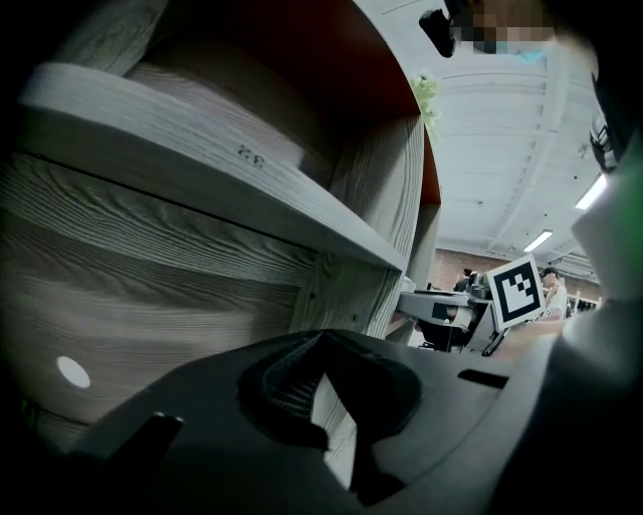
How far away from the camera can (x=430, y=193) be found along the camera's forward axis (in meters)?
0.292

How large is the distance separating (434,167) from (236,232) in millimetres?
331

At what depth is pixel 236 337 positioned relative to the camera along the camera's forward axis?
0.541 feet

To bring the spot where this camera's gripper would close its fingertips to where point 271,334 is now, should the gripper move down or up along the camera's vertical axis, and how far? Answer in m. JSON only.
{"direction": "down", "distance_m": 0.057}

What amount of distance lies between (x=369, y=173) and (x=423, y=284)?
11.14 inches

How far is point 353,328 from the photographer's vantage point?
14.7 centimetres

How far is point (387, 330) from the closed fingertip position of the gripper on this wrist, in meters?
0.063

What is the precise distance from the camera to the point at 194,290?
12.6cm

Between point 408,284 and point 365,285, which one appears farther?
point 408,284

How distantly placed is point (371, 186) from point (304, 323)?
0.642ft

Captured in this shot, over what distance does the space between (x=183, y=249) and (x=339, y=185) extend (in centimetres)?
20.2

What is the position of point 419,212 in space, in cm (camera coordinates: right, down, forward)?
(25.7, -11.9, 35.0)

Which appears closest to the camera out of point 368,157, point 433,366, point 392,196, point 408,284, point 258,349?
point 433,366

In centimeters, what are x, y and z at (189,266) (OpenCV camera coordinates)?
(-11.7, 0.7, 11.0)

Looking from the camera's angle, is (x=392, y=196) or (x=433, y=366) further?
(x=392, y=196)

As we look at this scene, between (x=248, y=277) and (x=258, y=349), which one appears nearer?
(x=258, y=349)

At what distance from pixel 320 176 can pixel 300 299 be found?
0.182 m

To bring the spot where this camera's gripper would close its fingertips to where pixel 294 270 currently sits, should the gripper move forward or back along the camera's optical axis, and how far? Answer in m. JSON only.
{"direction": "forward", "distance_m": 0.081}

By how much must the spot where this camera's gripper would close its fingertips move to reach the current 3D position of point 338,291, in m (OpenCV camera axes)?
(0.011, -0.015, 0.061)

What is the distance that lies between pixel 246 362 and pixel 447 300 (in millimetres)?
209

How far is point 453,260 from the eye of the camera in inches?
151.64

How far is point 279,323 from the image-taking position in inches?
8.12

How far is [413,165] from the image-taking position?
0.446ft

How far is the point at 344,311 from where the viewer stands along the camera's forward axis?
0.523ft

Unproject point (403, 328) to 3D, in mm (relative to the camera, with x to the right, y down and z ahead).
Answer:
(197, 169, 319)

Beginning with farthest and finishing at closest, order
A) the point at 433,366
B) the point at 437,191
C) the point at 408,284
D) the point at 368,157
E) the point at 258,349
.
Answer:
the point at 437,191 → the point at 408,284 → the point at 368,157 → the point at 258,349 → the point at 433,366

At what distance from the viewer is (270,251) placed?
0.531ft
